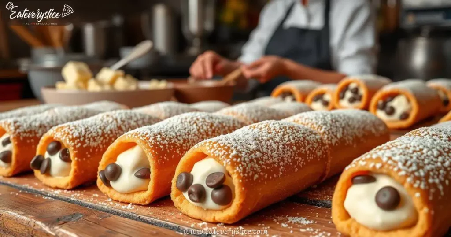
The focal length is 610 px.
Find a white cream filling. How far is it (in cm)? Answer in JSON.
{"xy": [375, 213], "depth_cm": 29.8}
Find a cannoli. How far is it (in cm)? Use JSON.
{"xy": [268, 163], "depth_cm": 33.2}
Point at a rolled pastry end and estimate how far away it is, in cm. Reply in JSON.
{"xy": [208, 189], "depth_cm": 32.9}
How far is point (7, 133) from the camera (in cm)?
40.6
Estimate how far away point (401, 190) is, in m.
0.30
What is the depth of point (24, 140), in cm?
40.4
